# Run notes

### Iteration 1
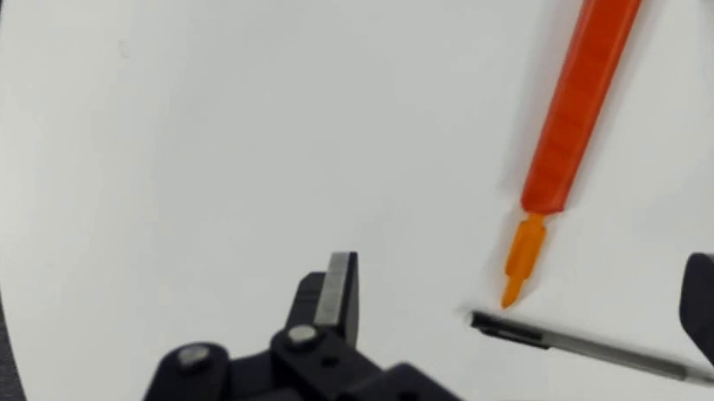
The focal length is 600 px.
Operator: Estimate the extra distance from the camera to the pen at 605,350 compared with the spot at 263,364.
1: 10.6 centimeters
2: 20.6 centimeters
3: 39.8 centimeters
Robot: 2: 20.6 centimeters
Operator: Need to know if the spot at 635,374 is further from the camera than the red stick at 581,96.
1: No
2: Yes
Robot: 2: Yes
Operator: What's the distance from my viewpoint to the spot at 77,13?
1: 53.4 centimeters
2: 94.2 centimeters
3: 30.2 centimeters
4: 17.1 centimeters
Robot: 3: 30.2 centimeters

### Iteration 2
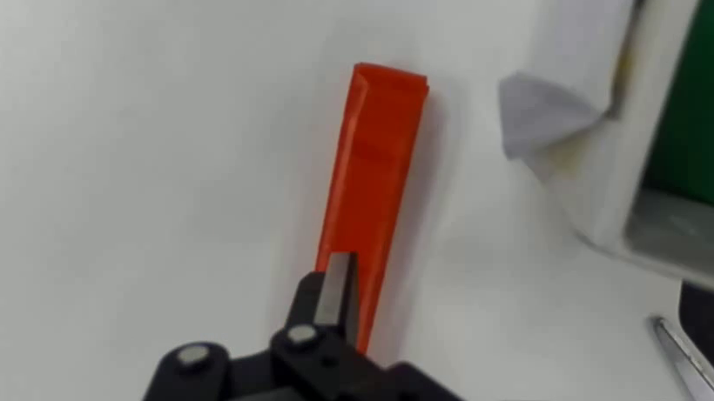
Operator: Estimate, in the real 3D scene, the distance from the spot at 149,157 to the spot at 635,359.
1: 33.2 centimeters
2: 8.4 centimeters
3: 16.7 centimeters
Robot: 3: 16.7 centimeters
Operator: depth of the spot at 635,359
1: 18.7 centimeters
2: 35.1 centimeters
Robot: 1: 18.7 centimeters
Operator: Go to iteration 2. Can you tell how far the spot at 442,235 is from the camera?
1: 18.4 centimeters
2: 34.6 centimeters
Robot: 1: 18.4 centimeters
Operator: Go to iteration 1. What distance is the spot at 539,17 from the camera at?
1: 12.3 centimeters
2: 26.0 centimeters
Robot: 2: 26.0 centimeters

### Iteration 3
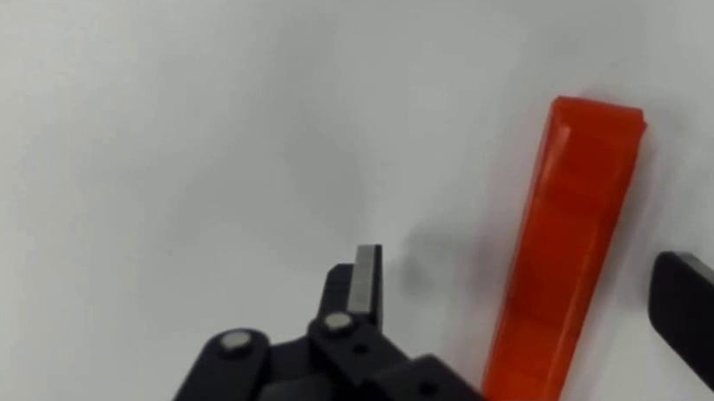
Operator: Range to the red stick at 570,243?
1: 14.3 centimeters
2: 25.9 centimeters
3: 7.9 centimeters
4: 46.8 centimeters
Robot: 1: 14.3 centimeters

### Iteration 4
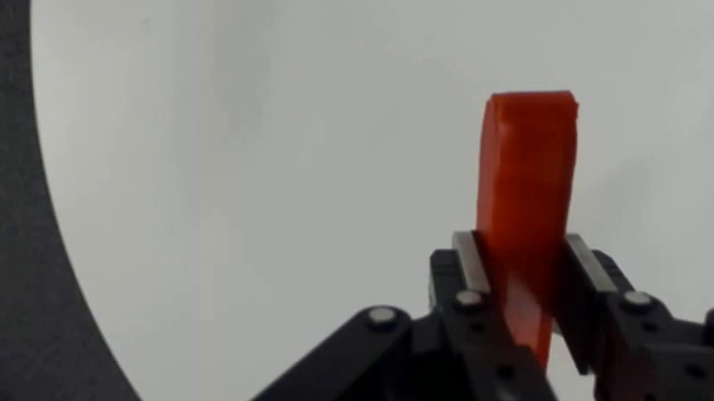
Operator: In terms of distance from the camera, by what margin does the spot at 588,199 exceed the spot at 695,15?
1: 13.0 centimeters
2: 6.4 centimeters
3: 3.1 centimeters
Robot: 2: 6.4 centimeters

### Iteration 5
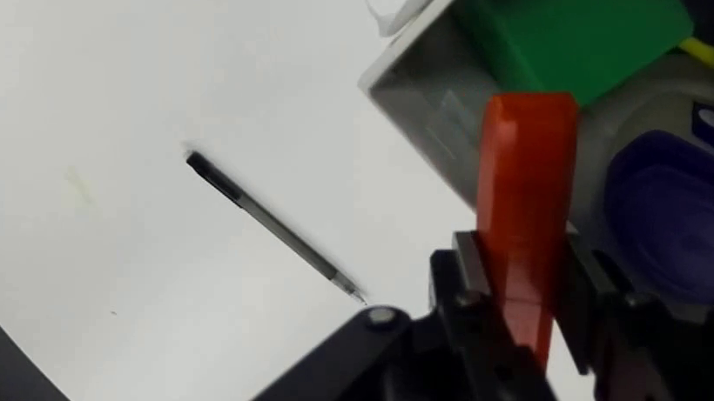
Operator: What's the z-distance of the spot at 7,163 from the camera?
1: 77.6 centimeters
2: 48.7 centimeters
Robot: 2: 48.7 centimeters
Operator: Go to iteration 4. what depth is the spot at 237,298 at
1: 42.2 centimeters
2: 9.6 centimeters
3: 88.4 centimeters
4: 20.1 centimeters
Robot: 1: 42.2 centimeters
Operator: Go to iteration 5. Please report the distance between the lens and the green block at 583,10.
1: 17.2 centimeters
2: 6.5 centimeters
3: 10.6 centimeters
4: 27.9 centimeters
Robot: 1: 17.2 centimeters
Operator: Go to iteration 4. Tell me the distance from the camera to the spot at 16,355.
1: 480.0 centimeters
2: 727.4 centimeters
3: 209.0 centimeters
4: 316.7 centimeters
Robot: 3: 209.0 centimeters
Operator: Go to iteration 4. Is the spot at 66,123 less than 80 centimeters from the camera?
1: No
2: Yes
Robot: 2: Yes
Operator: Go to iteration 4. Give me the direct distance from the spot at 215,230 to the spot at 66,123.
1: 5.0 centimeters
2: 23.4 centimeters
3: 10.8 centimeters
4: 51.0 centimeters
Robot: 3: 10.8 centimeters
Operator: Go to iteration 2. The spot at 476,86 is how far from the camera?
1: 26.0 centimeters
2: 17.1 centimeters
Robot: 2: 17.1 centimeters
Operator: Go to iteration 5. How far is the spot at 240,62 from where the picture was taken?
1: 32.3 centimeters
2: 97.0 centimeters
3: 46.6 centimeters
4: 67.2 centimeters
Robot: 1: 32.3 centimeters
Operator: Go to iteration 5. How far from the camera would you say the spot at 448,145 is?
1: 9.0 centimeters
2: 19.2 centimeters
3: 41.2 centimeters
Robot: 2: 19.2 centimeters
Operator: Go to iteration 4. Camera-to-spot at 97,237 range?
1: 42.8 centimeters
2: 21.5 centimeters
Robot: 1: 42.8 centimeters
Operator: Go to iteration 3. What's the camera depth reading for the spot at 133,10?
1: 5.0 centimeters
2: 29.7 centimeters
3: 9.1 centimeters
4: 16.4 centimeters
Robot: 4: 16.4 centimeters
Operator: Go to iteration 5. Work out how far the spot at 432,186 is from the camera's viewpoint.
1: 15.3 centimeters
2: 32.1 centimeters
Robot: 2: 32.1 centimeters
